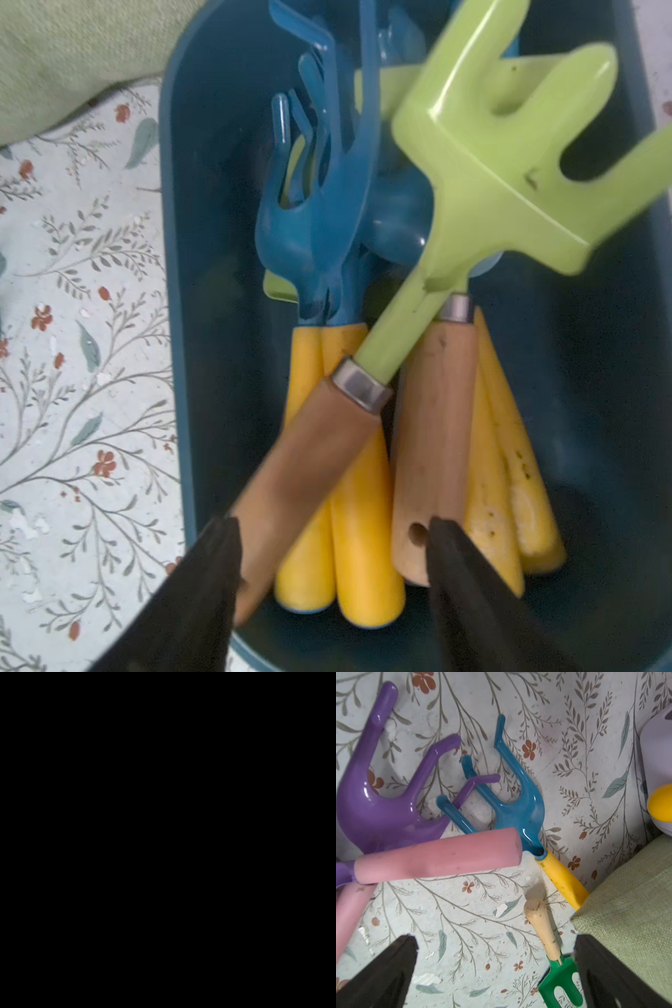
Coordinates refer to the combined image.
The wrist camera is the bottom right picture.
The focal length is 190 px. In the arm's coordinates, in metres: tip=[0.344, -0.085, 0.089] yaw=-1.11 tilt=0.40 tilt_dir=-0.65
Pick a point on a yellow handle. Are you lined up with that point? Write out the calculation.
Yellow handle: pixel (563, 879)
Spot straight below the gripper: (468, 872)
Error right in the image ~ 0.089 m
Error up in the image ~ -0.014 m
Image right, in the arm's axes = (cos(yaw), sin(yaw)) = (cos(-1.11), sin(-1.11)) = (0.445, -0.896)
Image up, in the arm's axes = (-sin(yaw), cos(yaw)) = (0.896, 0.445)
Move = error right * image right + error up * image up = 0.089 * (0.445, -0.896) + (-0.014) * (0.896, 0.445) = (0.027, -0.086) m
New position = tip + move = (0.344, -0.085) + (0.027, -0.086) = (0.371, -0.171) m
Distance to move = sqrt(0.027**2 + (-0.086)**2) = 0.090 m
Lined up (within 0.02 m)? 0.090 >= 0.02, so no
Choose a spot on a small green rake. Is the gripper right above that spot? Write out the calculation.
Small green rake: pixel (547, 933)
Spot straight below the gripper: (468, 872)
Error right in the image ~ 0.072 m
Error up in the image ~ -0.066 m
Image right, in the arm's axes = (cos(yaw), sin(yaw)) = (cos(-1.11), sin(-1.11)) = (0.445, -0.896)
Image up, in the arm's axes = (-sin(yaw), cos(yaw)) = (0.896, 0.445)
Move = error right * image right + error up * image up = 0.072 * (0.445, -0.896) + (-0.066) * (0.896, 0.445) = (-0.027, -0.094) m
New position = tip + move = (0.344, -0.085) + (-0.027, -0.094) = (0.317, -0.179) m
Distance to move = sqrt((-0.027)**2 + (-0.094)**2) = 0.098 m
Lined up (within 0.02 m)? 0.098 >= 0.02, so no
